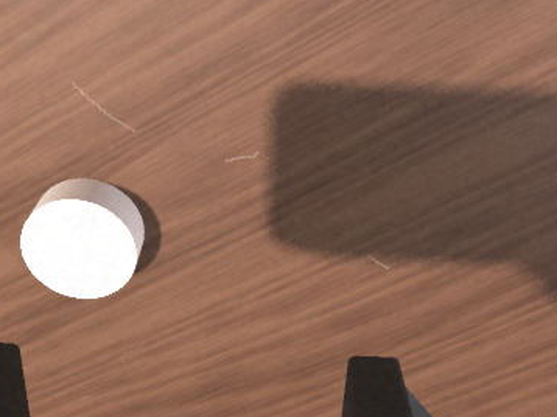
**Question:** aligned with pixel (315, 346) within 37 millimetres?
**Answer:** No.

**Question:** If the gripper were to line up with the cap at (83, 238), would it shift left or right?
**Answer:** left

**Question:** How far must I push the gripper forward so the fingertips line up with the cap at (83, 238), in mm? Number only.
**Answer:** 111

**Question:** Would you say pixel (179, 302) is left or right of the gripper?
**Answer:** left

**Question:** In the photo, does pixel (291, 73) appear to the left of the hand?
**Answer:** No.

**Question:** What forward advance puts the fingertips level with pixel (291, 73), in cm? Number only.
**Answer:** 12.3

